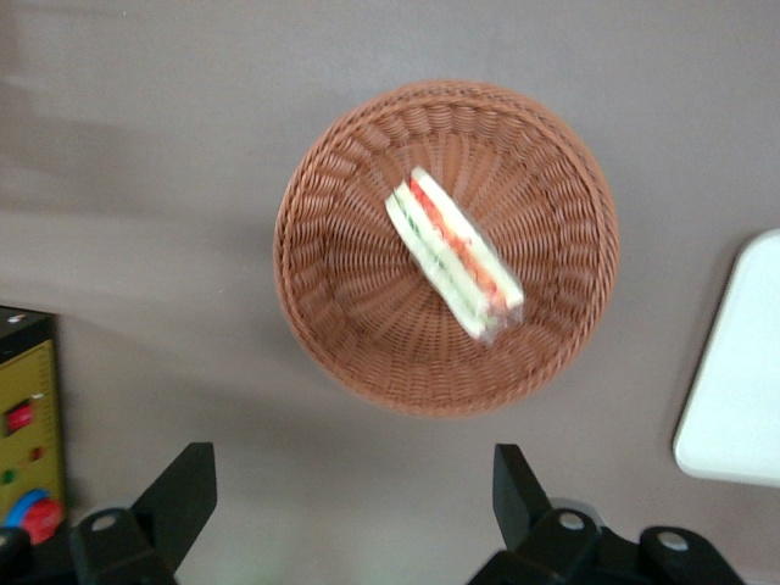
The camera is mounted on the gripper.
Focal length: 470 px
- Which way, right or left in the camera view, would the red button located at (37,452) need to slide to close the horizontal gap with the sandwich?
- Right
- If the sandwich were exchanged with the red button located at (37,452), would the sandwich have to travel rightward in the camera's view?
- No
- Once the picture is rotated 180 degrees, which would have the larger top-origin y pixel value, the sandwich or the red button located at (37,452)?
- The sandwich
